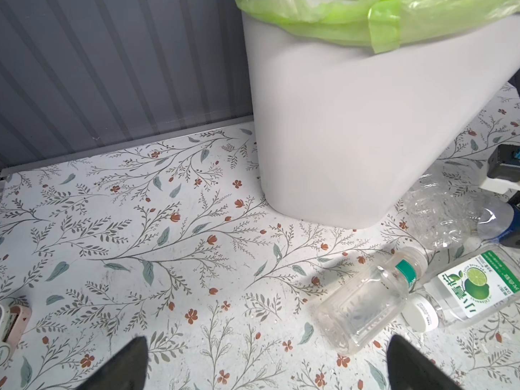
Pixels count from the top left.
(1) How far forward is the bottle seen at <481, 284>, measured from the fingertips along where the gripper points in metres? Leave out the unit.
Solution: 0.167
(2) How far left/right must the TCP travel to sit in line with the bottle seen at <481, 284> in metres? Leave out the unit. Use signs: + is right.
Solution: 0.272
